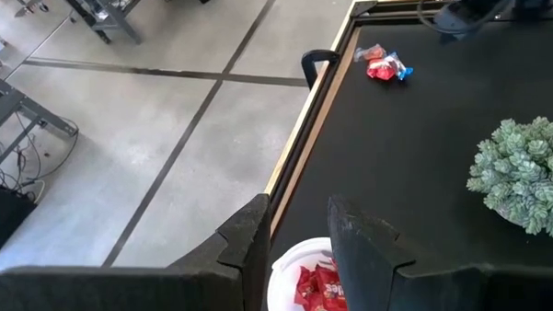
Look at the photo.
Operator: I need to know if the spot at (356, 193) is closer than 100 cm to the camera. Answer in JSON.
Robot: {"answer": true}
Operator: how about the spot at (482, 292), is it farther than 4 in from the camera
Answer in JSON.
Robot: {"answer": false}
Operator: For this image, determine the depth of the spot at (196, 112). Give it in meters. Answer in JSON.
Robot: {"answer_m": 2.241}
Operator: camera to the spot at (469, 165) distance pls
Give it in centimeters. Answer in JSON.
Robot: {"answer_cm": 50.5}
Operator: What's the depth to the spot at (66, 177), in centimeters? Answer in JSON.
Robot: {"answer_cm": 236.9}
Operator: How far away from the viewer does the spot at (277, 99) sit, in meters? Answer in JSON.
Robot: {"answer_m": 2.005}
